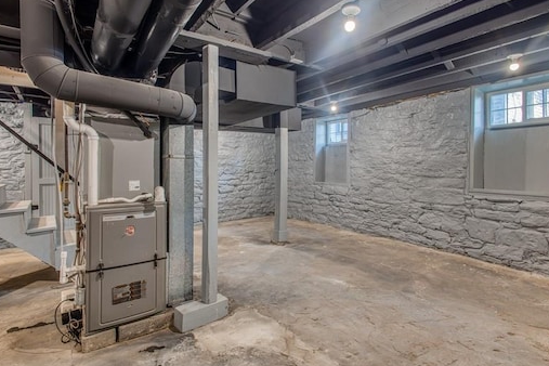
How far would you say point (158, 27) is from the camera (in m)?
1.48

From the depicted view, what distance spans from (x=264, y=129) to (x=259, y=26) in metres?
2.34

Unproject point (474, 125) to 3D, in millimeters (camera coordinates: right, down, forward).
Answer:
(2541, -746, 3745)

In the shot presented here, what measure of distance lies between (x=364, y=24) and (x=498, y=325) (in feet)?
8.05

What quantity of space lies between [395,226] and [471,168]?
1411 mm

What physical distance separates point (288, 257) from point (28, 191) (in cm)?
394

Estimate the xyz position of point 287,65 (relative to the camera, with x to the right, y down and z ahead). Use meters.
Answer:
(0.13, -1.20, 2.92)

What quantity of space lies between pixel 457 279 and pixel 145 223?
307 cm

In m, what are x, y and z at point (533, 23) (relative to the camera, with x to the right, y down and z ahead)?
(1.94, -1.20, 2.17)

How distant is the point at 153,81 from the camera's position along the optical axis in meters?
2.48

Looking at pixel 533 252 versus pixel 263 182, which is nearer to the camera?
pixel 533 252

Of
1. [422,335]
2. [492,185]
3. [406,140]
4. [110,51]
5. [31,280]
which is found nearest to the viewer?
[110,51]

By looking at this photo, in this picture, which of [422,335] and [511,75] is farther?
[511,75]

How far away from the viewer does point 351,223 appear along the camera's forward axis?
5.42m

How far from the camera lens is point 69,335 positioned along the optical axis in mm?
2032

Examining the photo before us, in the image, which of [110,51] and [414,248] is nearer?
[110,51]

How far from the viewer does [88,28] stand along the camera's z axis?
1.89 metres

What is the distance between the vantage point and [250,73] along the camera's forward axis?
2.63 metres

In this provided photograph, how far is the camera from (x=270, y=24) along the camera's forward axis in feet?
7.19

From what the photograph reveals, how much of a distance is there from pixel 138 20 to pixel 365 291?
2.78 metres

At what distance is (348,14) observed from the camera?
1.88 meters

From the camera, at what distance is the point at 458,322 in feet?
7.56

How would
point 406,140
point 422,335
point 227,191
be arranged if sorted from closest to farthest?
1. point 422,335
2. point 406,140
3. point 227,191
